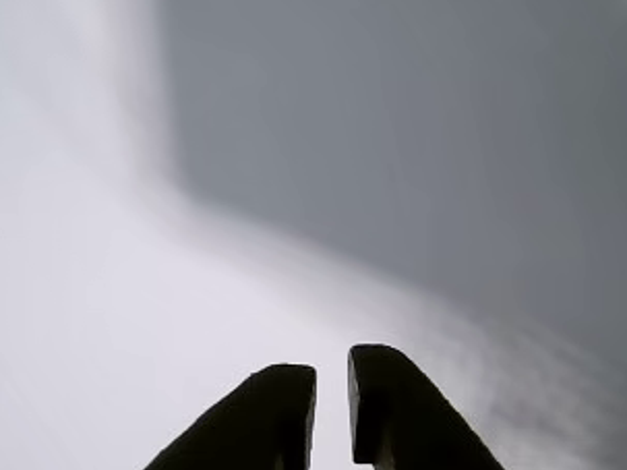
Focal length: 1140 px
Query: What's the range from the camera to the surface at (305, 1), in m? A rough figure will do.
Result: 0.15 m
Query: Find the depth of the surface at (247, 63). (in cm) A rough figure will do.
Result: 16 cm
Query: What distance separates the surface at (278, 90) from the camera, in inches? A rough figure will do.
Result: 6 in
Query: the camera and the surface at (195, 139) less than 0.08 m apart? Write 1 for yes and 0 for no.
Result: 0
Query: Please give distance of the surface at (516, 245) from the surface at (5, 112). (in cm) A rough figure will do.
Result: 9 cm
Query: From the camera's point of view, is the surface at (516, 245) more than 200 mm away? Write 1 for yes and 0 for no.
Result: 0
